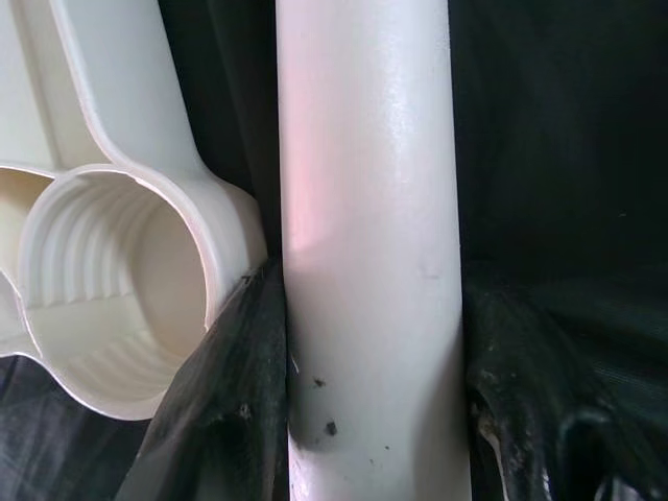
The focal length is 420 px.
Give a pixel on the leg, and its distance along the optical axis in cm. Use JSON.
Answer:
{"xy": [371, 252], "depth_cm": 7.3}

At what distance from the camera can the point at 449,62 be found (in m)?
0.08

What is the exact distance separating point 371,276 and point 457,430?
3.2 centimetres

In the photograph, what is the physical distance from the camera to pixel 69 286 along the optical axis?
106mm

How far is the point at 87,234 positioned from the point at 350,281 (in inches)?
2.88

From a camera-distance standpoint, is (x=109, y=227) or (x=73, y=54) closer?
(x=73, y=54)

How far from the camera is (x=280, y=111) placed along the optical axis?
0.09 meters

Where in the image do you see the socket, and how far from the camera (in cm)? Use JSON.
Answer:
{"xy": [116, 283], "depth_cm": 11.6}

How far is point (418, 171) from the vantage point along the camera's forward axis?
0.244 ft

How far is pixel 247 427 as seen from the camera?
0.198 ft

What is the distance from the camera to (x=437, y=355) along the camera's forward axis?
0.07m

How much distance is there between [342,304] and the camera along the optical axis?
2.94 inches

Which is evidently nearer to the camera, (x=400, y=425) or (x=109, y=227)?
(x=400, y=425)

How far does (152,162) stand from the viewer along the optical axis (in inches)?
3.52

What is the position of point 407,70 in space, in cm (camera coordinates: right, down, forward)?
(1.3, -3.1, 7.4)

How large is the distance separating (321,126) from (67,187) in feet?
0.20

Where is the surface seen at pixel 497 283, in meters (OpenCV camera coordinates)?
(0.030, 0.007, 0.078)

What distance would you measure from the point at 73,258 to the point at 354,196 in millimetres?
77
